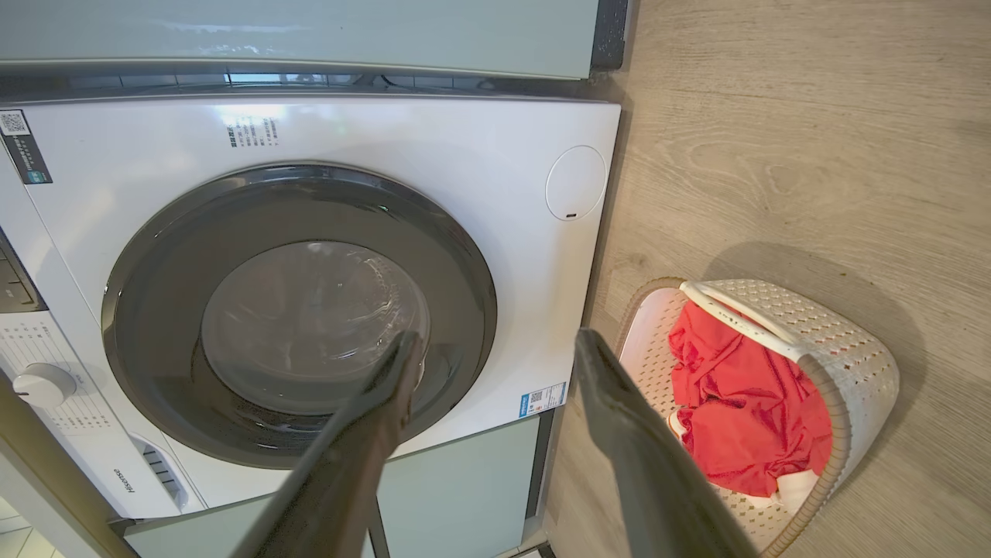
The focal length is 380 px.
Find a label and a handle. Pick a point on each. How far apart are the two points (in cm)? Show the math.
Label: at (542, 400), depth ≈ 81.3 cm
Handle: at (703, 295), depth ≈ 33.6 cm
Gap across the image ≈ 25.9 cm
Depth gap = 81.3 − 33.6 = 47.7 cm
Distance = √(gap across the image² + depth gap²) = √(25.9² + 47.7²) = 54.3 cm
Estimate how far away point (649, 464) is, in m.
0.066
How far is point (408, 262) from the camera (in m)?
0.530
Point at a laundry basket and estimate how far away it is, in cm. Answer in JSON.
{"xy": [841, 355], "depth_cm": 28.5}
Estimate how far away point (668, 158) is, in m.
0.545
